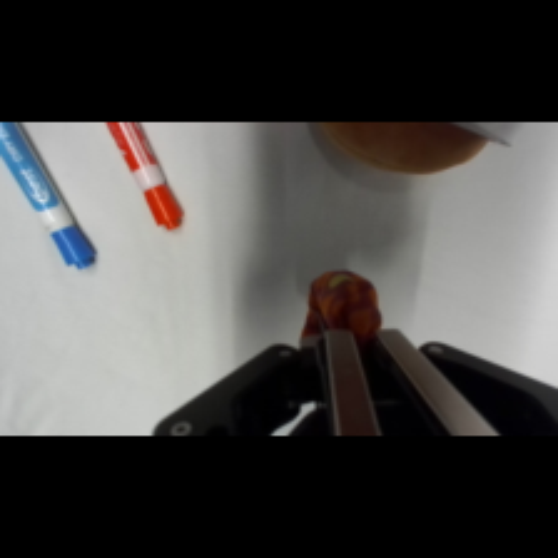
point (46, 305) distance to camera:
0.232 m
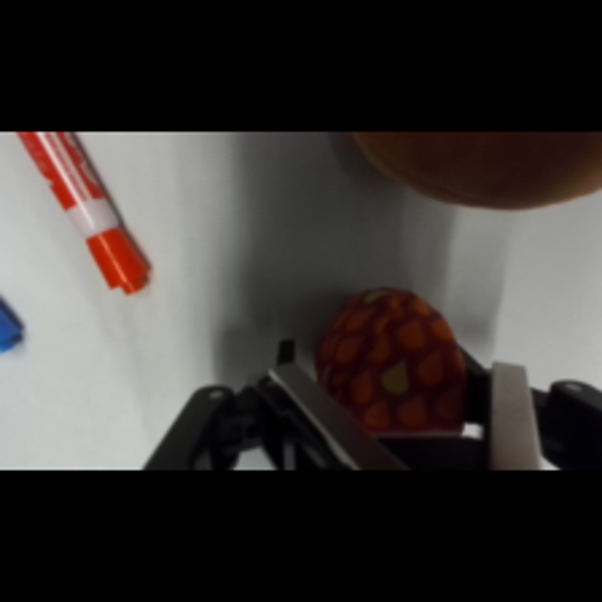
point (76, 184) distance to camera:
0.132 m
